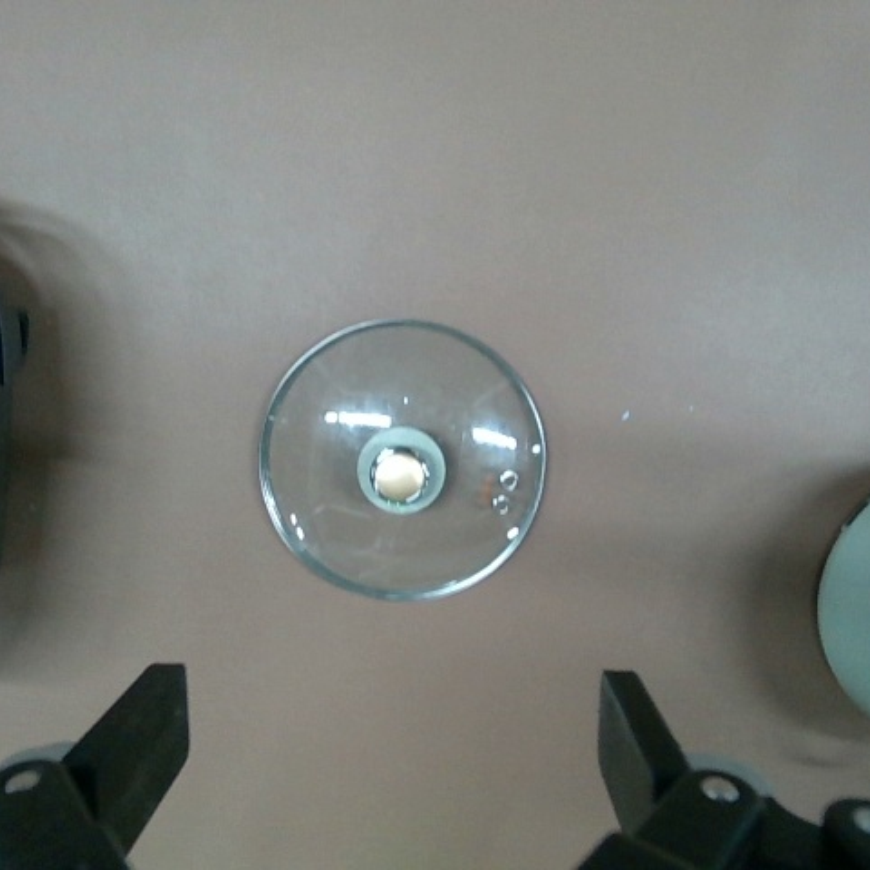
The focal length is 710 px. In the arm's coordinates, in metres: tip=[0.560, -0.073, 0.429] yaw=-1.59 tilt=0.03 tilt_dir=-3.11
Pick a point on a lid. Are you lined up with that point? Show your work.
Lid: pixel (403, 444)
Where the gripper would land: (425, 468)
Error right in the picture ≈ -0.016 m
Error up in the picture ≈ 0.017 m
Picture right, in the arm's axes = (cos(yaw), sin(yaw)) = (cos(-1.59), sin(-1.59)) = (-0.019, -1.000)
Picture up, in the arm's axes = (-sin(yaw), cos(yaw)) = (1.000, -0.019)
Move = error right × picture right + error up × picture up = -0.016 × (-0.019, -1.000) + 0.017 × (1.000, -0.019) = (0.017, 0.016) m
Goal = tip + move = (0.560, -0.073) + (0.017, 0.016) = (0.577, -0.057) m
Length of the move = √(0.017² + 0.016²) = 0.023 m
Lined up (within 0.02 m)? 0.023 ≥ 0.02, so no
